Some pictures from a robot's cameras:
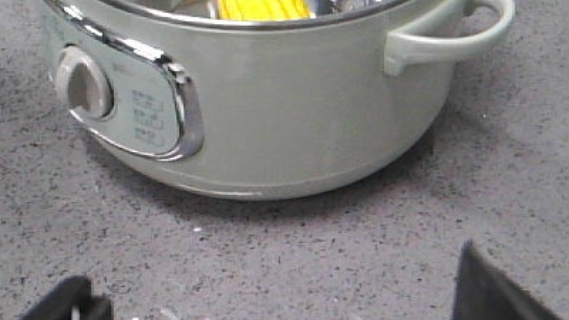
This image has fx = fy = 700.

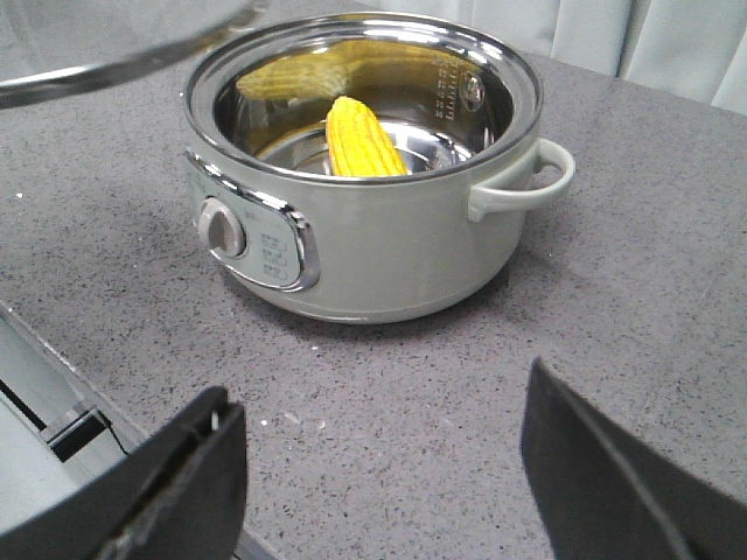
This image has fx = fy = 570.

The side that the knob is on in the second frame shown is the left.
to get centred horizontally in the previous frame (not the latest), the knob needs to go right.
